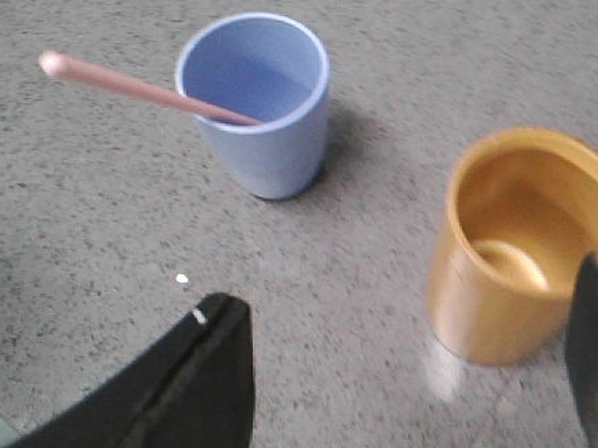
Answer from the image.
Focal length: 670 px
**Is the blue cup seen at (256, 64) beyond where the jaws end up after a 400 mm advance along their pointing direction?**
no

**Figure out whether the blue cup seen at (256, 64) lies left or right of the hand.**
left

